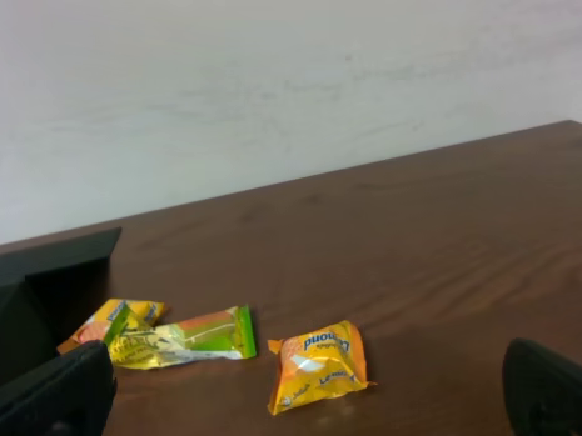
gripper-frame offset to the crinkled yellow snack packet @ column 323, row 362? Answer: right: 1.3 centimeters, down: 12.2 centimeters, forward: 13.1 centimeters
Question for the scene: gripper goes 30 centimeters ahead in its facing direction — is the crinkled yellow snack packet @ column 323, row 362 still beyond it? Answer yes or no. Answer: no
